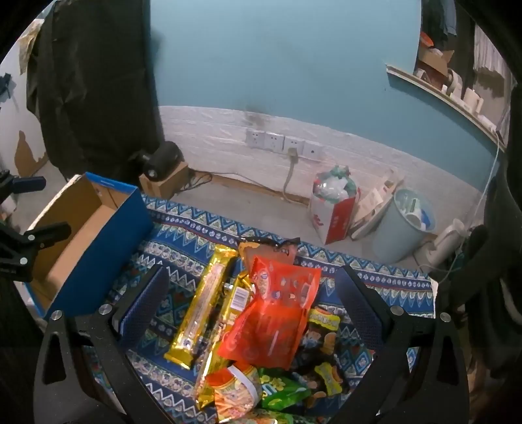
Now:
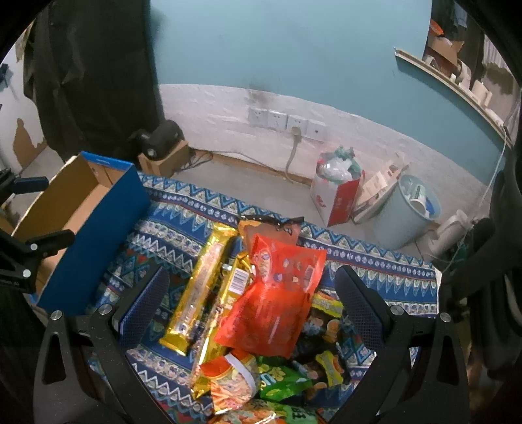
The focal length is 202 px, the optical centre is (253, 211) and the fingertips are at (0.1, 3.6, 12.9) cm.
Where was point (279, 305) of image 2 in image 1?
[278, 320]
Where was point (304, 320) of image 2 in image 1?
[302, 334]
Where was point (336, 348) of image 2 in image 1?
[334, 359]
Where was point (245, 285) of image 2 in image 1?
[246, 302]
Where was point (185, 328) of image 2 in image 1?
[189, 343]
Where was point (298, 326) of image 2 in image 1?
[296, 340]
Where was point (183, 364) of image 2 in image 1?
[188, 377]
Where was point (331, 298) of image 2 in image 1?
[328, 313]
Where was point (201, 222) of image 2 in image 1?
[203, 244]
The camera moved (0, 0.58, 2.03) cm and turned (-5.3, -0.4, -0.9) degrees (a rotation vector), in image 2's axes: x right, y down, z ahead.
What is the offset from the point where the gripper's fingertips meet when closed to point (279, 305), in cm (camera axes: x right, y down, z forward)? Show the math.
Same point in image 1: (278, 320)
Lens distortion: too large to triangulate
Estimated depth ~ 20.6 cm
Right of the camera ~ 3.0 cm
Down from the camera ~ 10.5 cm
From the fingertips = (right, down, depth) - fingertips = (3.0, 10.5, 20.6) - (0.1, 3.6, 12.9) = (2.9, 6.9, 7.7) cm
If I closed now, would that point be between the fingertips? no
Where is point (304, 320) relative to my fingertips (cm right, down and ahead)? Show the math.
Same point in image 1: (302, 334)
Lens distortion: too large to triangulate
Estimated depth ~ 21.5 cm
Right of the camera ~ 6.3 cm
Down from the camera ~ 13.4 cm
From the fingertips = (right, down, depth) - fingertips = (6.3, 13.4, 21.5) - (0.1, 3.6, 12.9) = (6.2, 9.8, 8.6) cm
If I closed now, would that point be between the fingertips? no
